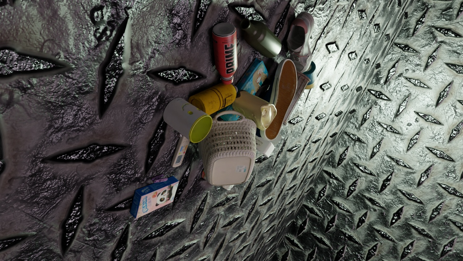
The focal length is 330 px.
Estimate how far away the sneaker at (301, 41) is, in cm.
118.8
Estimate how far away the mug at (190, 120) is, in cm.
87.6
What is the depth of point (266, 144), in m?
1.343
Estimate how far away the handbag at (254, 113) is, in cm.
104.6
